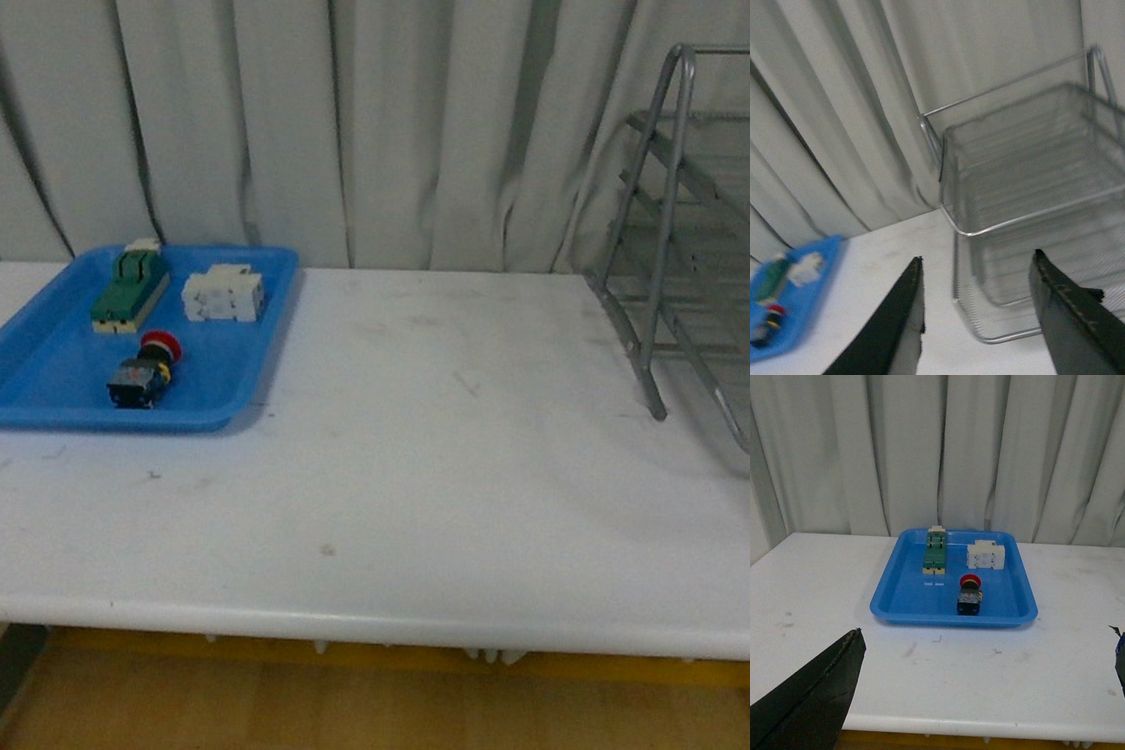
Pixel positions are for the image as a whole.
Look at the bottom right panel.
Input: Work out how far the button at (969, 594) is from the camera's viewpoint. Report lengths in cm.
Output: 50.3 cm from the camera.
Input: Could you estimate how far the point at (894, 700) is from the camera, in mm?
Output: Depth: 379 mm.
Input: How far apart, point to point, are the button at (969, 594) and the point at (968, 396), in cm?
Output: roughly 35.5 cm
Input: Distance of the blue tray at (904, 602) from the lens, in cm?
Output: About 54.5 cm.
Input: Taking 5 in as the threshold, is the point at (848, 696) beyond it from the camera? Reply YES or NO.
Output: NO
